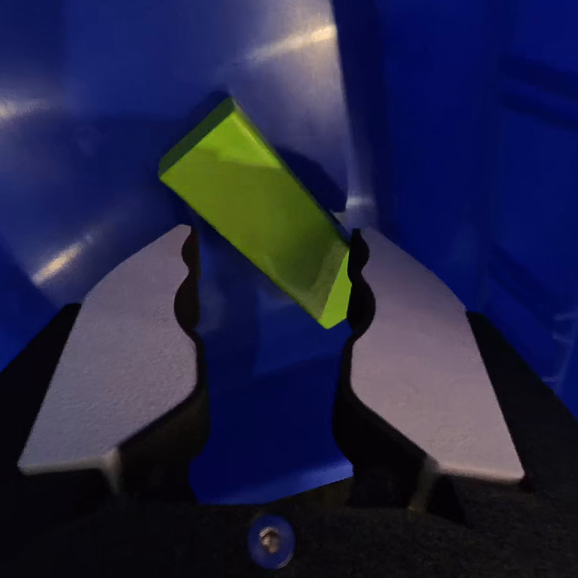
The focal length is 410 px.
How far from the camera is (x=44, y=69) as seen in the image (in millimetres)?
103

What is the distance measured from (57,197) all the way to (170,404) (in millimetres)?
92

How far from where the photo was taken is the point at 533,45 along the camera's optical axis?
0.069 metres

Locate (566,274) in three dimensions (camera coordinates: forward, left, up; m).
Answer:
(0.087, -0.057, 0.004)

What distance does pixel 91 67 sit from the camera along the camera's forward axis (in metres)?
0.105

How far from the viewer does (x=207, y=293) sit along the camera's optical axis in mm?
164

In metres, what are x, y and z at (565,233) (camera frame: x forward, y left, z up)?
(0.082, -0.054, 0.012)

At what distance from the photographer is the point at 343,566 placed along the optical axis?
0.051 m

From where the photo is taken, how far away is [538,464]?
6.6cm

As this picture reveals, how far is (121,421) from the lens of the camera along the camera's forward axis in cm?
6.8

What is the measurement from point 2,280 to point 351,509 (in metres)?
0.144

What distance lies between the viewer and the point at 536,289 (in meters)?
0.098

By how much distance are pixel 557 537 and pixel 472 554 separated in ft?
0.049

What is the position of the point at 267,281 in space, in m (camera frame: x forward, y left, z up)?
(0.167, 0.009, 0.004)

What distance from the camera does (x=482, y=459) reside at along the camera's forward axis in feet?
0.218

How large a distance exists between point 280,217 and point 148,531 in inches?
3.62
